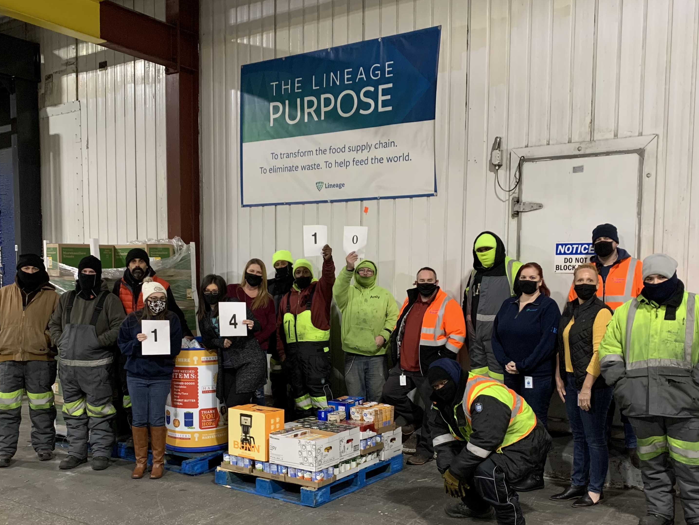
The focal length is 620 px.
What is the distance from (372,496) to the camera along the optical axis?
5.00m

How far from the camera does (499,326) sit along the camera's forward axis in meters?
5.28

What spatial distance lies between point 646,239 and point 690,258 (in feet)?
1.25

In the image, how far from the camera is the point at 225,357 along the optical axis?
5651 millimetres

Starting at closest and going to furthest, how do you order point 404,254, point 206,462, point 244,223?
point 206,462 → point 404,254 → point 244,223

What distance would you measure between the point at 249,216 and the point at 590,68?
4487 mm

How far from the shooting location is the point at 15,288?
5992mm

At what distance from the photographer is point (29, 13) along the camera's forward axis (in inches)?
261

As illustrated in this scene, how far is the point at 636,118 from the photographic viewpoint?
5661 mm

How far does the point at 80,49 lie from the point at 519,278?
26.8 ft

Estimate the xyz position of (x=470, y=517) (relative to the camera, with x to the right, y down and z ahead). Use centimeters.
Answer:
(87, 183, 449)

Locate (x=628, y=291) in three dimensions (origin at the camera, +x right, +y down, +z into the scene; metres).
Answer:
(2.27, 0.23, 5.09)

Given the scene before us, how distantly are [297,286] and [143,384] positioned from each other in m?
1.94

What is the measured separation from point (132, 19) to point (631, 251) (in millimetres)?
6480

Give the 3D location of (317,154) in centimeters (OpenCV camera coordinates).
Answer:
(-39, -131, 762)

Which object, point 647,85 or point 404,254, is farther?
point 404,254

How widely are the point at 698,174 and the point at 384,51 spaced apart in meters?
3.48

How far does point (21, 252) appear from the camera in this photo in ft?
33.7

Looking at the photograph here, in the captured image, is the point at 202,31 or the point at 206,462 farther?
the point at 202,31

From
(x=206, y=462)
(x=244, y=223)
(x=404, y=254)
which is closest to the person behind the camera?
(x=206, y=462)

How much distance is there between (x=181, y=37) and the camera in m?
8.49

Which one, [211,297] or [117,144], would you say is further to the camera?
[117,144]

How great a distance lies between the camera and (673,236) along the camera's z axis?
552 cm
